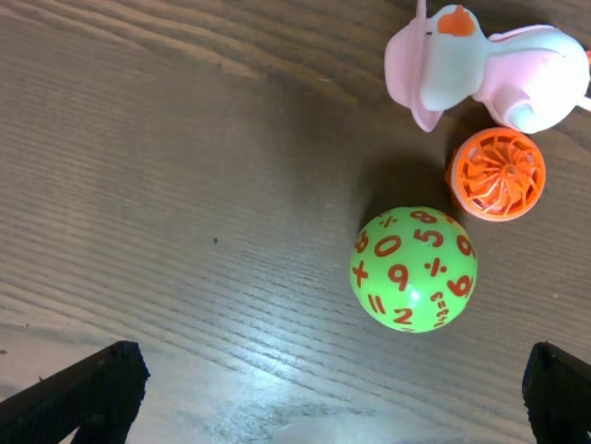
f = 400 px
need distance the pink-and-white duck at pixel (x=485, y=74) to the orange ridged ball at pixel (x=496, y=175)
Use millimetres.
roughly 53 millimeters
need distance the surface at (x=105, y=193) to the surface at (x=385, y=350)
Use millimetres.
roughly 201 millimeters
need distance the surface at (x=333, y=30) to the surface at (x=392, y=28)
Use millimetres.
roughly 36 millimeters
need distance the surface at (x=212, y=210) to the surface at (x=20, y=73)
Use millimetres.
roughly 148 millimeters
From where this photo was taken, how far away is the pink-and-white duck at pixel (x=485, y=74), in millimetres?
roughly 195 millimeters
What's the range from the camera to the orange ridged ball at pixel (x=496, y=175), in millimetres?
roughly 210 millimeters
